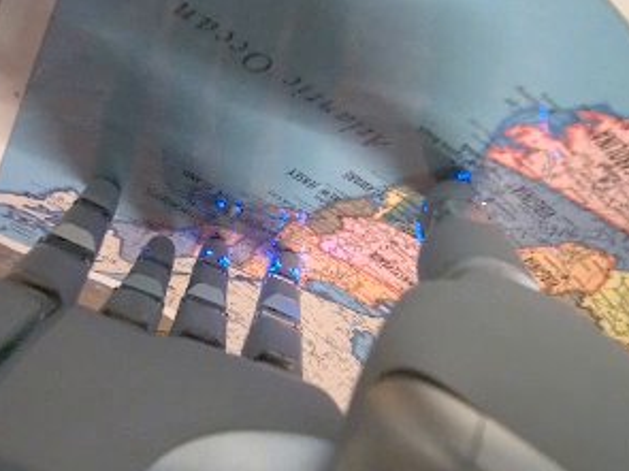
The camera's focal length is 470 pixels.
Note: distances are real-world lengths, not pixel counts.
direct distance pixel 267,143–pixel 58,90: 2.4 inches
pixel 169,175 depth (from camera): 5.7 inches
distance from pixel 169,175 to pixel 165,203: 0.6 inches
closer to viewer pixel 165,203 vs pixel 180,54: pixel 180,54
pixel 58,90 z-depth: 4.8 inches
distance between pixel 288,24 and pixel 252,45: 0.4 inches
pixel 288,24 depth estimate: 4.1 inches
